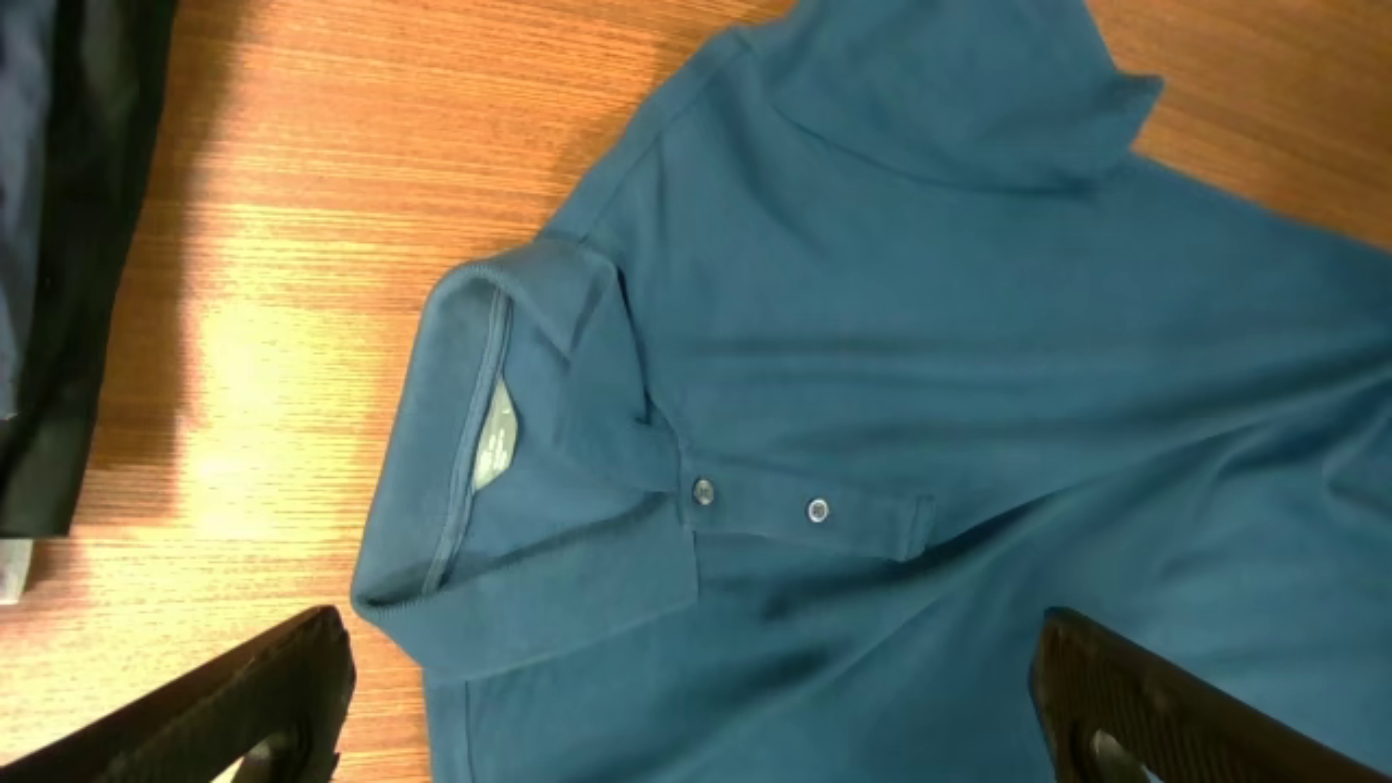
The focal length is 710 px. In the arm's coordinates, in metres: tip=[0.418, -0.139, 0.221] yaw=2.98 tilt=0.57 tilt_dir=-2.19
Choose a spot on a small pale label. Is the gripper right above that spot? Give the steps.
Small pale label: at (501, 425)
Where the gripper would land: (553, 495)
Gap right in the image ~ -0.023 m
Gap up in the image ~ 0.030 m
Image right, in the arm's axes = (cos(yaw), sin(yaw)) = (cos(2.98), sin(2.98)) = (-0.987, 0.161)
Image up, in the arm's axes = (-sin(yaw), cos(yaw)) = (-0.161, -0.987)
Move = gap right * image right + gap up * image up = -0.023 * (-0.987, 0.161) + 0.030 * (-0.161, -0.987) = (0.018, -0.033) m
Target = tip + move = (0.418, -0.139) + (0.018, -0.033) = (0.436, -0.172) m
Distance to move = sqrt(0.018**2 + (-0.033)**2) = 0.038 m
Lined up (within 0.02 m)? 0.038 >= 0.02, so no
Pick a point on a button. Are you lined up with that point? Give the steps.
Button: at (703, 490)
Where the gripper would land: (553, 495)
Gap right in the image ~ 0.069 m
Gap up in the image ~ 0.001 m
Image right, in the arm's axes = (cos(yaw), sin(yaw)) = (cos(2.98), sin(2.98)) = (-0.987, 0.161)
Image up, in the arm's axes = (-sin(yaw), cos(yaw)) = (-0.161, -0.987)
Move = gap right * image right + gap up * image up = 0.069 * (-0.987, 0.161) + 0.001 * (-0.161, -0.987) = (-0.068, 0.010) m
Target = tip + move = (0.418, -0.139) + (-0.068, 0.010) = (0.350, -0.129) m
Distance to move = sqrt((-0.068)**2 + 0.010**2) = 0.069 m
Lined up (within 0.02 m)? 0.069 >= 0.02, so no
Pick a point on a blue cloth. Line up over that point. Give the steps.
Blue cloth: at (873, 303)
Where the gripper would land: (553, 495)
Gap right in the image ~ 0.158 m
Gap up in the image ~ 0.094 m
Image right, in the arm's axes = (cos(yaw), sin(yaw)) = (cos(2.98), sin(2.98)) = (-0.987, 0.161)
Image up, in the arm's axes = (-sin(yaw), cos(yaw)) = (-0.161, -0.987)
Move = gap right * image right + gap up * image up = 0.158 * (-0.987, 0.161) + 0.094 * (-0.161, -0.987) = (-0.171, -0.067) m
Target = tip + move = (0.418, -0.139) + (-0.171, -0.067) = (0.247, -0.206) m
Distance to move = sqrt((-0.171)**2 + (-0.067)**2) = 0.184 m
Lined up to begin with (within 0.02 m)? 0.184 >= 0.02, so no
